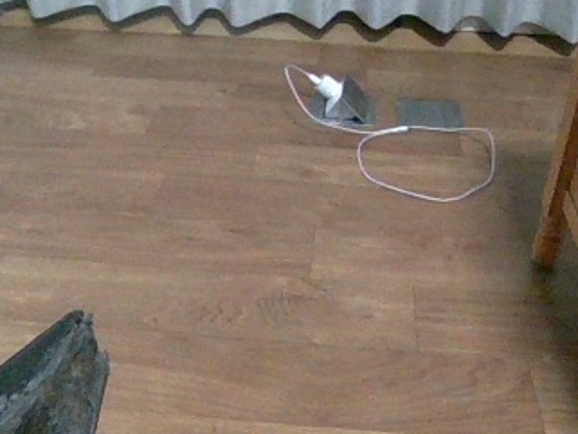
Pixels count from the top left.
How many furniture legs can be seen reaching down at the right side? There is one furniture leg at the right side.
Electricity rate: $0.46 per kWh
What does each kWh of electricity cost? Each kWh costs $0.46.
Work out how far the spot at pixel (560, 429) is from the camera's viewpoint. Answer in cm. 76.0
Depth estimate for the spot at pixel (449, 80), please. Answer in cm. 149.1
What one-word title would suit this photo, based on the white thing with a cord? Charger
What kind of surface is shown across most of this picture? A brown wood-look floor
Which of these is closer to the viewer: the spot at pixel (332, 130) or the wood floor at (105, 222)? wood floor at (105, 222)
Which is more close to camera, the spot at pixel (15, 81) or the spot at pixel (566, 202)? spot at pixel (566, 202)
